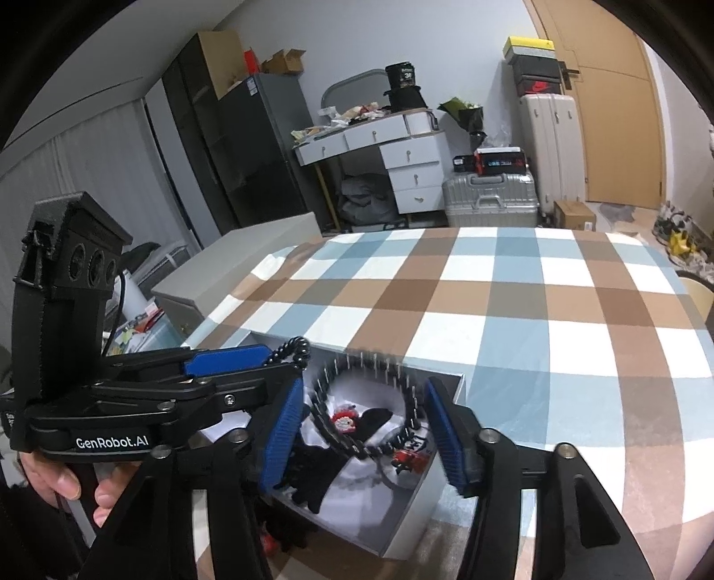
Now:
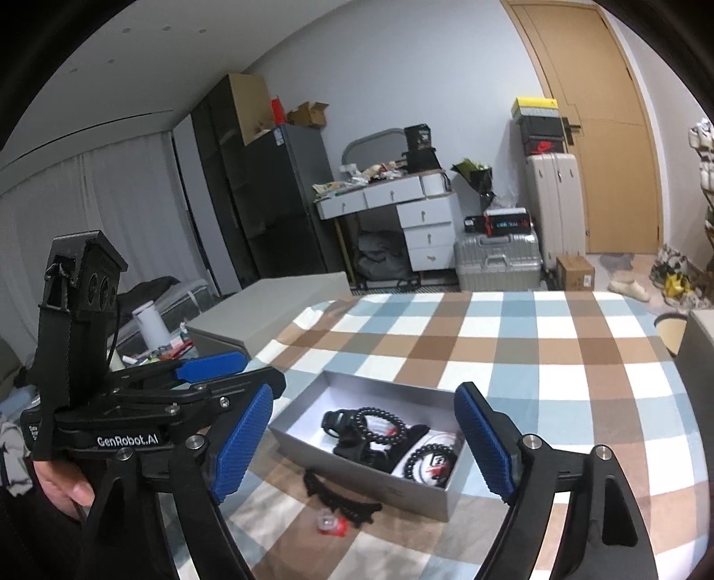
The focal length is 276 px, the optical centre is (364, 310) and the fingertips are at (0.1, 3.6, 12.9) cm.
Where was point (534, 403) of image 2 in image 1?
[544, 377]
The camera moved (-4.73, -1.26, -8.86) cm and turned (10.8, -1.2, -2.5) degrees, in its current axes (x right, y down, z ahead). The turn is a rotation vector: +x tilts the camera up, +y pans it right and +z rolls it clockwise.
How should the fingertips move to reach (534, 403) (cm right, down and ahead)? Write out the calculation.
Match in image 1: (544, 377)
Lens distortion: too large to triangulate
Depth by eye ≈ 24.8 cm
Right of the camera ≈ 18.5 cm
Down from the camera ≈ 10.2 cm
Offset = (right, down, depth) - fingertips = (18.5, 10.2, 24.8) - (0.1, 3.6, 12.9) = (18.4, 6.6, 11.9) cm
Would closing now pinch that exact spot? no
